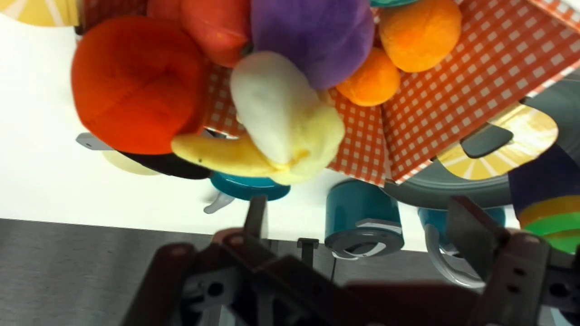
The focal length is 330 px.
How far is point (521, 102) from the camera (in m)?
0.215
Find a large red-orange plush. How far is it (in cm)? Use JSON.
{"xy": [139, 74], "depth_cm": 17.9}
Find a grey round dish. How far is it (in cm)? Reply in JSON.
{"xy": [426, 191], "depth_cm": 48.8}
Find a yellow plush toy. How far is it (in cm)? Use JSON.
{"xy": [287, 148], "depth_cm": 17.7}
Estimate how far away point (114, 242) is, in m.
1.209
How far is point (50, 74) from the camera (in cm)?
36.2
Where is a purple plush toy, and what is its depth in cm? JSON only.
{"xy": [317, 31], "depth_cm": 17.2}
